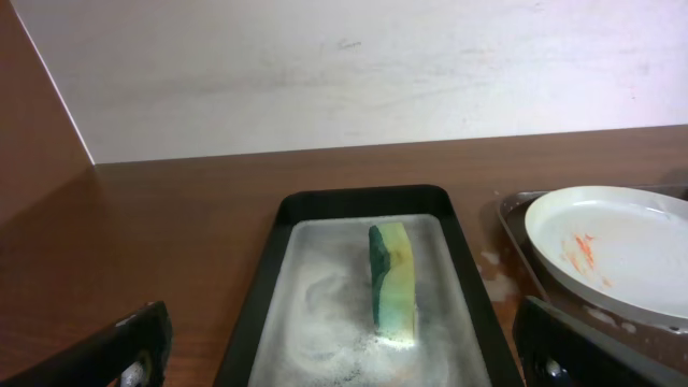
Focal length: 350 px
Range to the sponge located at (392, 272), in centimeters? 27.3 centimeters, roughly.
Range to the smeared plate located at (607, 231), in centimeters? 35.6 centimeters, roughly.
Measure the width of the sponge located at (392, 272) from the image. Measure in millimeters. My estimate is 32 millimeters.
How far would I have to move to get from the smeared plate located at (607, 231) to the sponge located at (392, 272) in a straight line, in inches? That's roughly 9.8 inches.
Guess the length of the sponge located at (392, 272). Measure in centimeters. Somewhere around 10.0 centimeters.
